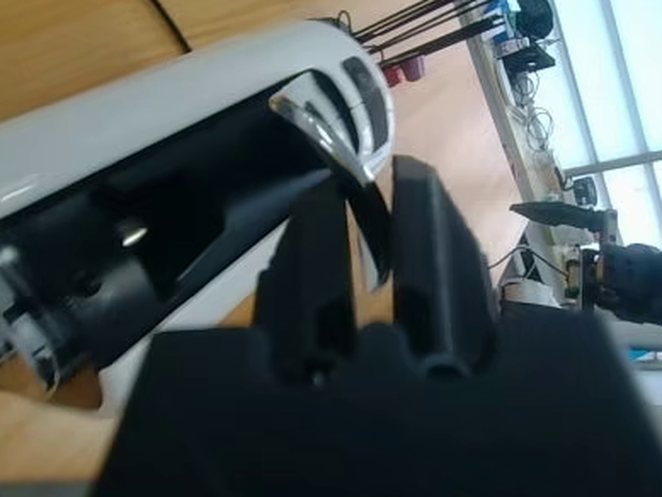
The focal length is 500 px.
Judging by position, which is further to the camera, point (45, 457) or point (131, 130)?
point (45, 457)

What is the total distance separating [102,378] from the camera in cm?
16.2

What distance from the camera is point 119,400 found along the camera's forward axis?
168mm

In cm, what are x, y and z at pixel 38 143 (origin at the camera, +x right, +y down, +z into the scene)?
(-8.7, -3.1, 15.3)

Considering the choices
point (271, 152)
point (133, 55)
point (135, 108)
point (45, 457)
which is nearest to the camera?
point (135, 108)

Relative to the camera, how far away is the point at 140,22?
0.399 meters

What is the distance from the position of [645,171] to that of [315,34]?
241.8 cm

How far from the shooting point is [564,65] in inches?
83.33

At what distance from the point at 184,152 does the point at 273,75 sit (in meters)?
0.059

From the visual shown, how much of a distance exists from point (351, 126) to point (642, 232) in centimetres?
254.5

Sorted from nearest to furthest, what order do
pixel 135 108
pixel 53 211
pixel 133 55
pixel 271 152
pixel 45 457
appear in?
pixel 53 211 → pixel 135 108 → pixel 271 152 → pixel 45 457 → pixel 133 55

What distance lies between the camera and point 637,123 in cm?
209.1

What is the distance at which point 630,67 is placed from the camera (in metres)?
1.997

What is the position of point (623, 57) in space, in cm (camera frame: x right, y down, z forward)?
(121.0, -79.1, 199.0)

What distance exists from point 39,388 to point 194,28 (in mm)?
362

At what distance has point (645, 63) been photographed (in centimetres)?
196.1

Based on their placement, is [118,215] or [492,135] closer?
[118,215]

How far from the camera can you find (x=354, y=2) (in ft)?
2.049

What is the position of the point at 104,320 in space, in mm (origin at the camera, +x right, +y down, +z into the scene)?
(-69, 22, 160)

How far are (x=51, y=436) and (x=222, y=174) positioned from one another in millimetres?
244

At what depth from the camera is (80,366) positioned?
0.532 ft

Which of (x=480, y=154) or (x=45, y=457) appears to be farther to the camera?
(x=480, y=154)

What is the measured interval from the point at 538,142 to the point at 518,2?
608 millimetres
